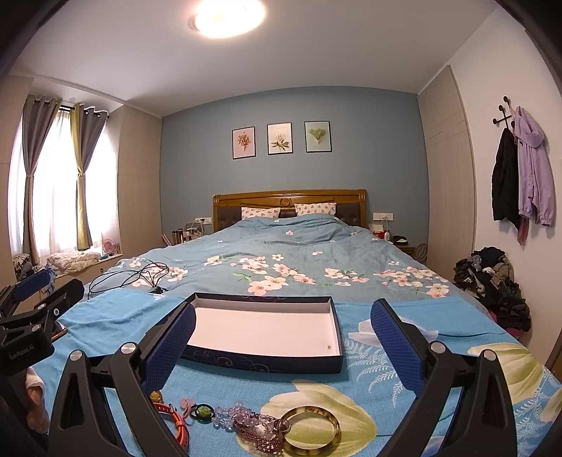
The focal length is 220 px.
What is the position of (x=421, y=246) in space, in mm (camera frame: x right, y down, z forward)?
(1718, 38, 2271)

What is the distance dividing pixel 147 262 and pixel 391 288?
125.8cm

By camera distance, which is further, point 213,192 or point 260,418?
point 213,192

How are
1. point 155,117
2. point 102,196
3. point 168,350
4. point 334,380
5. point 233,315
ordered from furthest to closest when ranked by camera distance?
point 155,117
point 102,196
point 233,315
point 334,380
point 168,350

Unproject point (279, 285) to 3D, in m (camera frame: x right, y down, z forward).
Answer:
(-0.010, 0.139, 0.714)

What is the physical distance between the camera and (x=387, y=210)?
2.298 metres

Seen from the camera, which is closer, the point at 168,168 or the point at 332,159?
the point at 332,159

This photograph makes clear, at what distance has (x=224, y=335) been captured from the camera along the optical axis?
340mm

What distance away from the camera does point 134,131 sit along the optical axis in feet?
6.691

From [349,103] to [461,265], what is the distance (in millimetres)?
2149

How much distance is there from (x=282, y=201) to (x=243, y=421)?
2334mm

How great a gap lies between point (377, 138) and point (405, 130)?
1.412 feet

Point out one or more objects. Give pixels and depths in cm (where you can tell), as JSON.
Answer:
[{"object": "orange band", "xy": [175, 420]}, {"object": "small yellow charm", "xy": [156, 397], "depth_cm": 17.4}, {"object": "bed", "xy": [299, 253], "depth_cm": 121.6}, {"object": "bangle", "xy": [311, 430]}, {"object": "green-centred ring", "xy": [203, 410]}]

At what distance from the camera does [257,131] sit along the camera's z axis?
2.384m

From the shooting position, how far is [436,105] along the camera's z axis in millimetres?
1545

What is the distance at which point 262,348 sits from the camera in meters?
0.307

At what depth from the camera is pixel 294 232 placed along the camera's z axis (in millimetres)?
1906

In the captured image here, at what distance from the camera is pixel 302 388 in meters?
0.219
